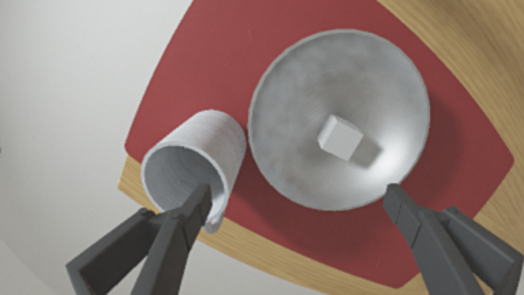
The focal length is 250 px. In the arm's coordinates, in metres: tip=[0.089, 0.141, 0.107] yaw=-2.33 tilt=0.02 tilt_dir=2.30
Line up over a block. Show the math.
Block: at (340, 137)
Spot straight below the gripper: (291, 122)
Offset right in the image: about 0.045 m
Offset up in the image: about -0.005 m
Image right, in the arm's axes = (cos(yaw), sin(yaw)) = (cos(-2.33), sin(-2.33)) = (-0.688, -0.725)
Image up, in the arm's axes = (-sin(yaw), cos(yaw)) = (0.725, -0.688)
Move = offset right * image right + offset up * image up = 0.045 * (-0.688, -0.725) + (-0.005) * (0.725, -0.688) = (-0.035, -0.029) m
New position = tip + move = (0.089, 0.141) + (-0.035, -0.029) = (0.054, 0.112) m
Length of the move = sqrt((-0.035)^2 + (-0.029)^2) = 0.045 m
Already lined up (within 0.02 m)? 0.045 >= 0.02, so no
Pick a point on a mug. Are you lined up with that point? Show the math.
Mug: at (193, 168)
Spot straight below the gripper: (291, 122)
Offset right in the image: about -0.109 m
Offset up in the image: about -0.051 m
Image right, in the arm's axes = (cos(yaw), sin(yaw)) = (cos(-2.33), sin(-2.33)) = (-0.688, -0.725)
Image up, in the arm's axes = (-sin(yaw), cos(yaw)) = (0.725, -0.688)
Move = offset right * image right + offset up * image up = -0.109 * (-0.688, -0.725) + (-0.051) * (0.725, -0.688) = (0.038, 0.114) m
New position = tip + move = (0.089, 0.141) + (0.038, 0.114) = (0.127, 0.255) m
Length of the move = sqrt(0.038^2 + 0.114^2) = 0.120 m
Lined up (within 0.02 m)? 0.120 >= 0.02, so no
